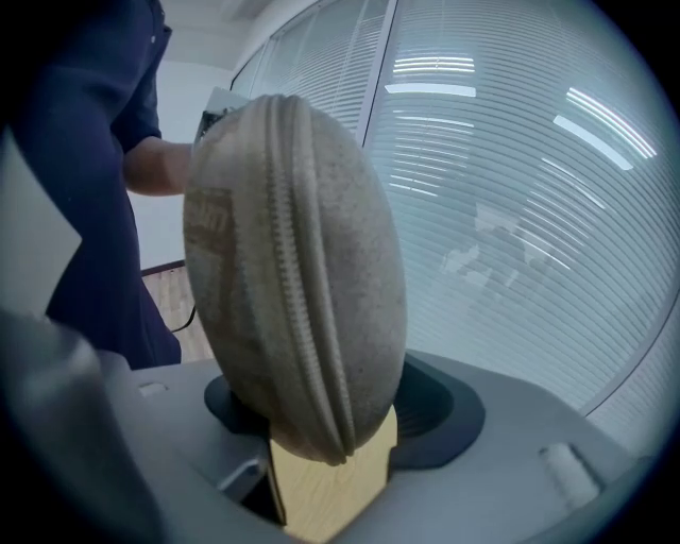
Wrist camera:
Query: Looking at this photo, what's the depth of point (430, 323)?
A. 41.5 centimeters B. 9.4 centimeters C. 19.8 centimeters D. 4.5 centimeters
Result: A. 41.5 centimeters
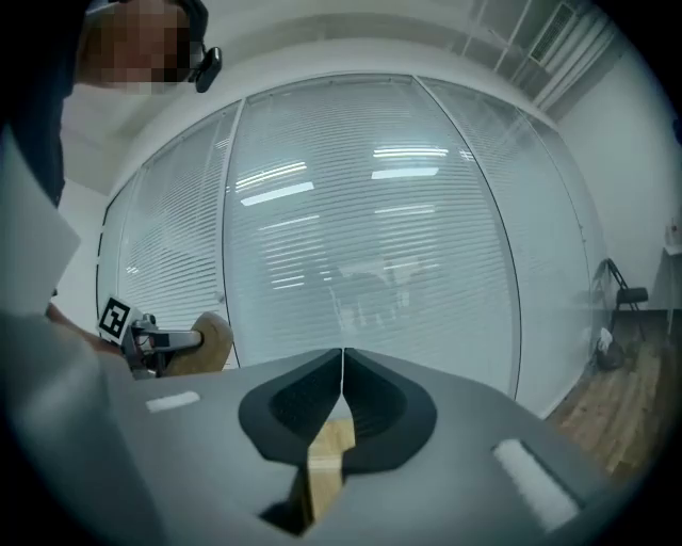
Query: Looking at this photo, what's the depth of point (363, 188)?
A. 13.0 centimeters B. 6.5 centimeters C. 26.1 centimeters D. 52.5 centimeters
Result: D. 52.5 centimeters
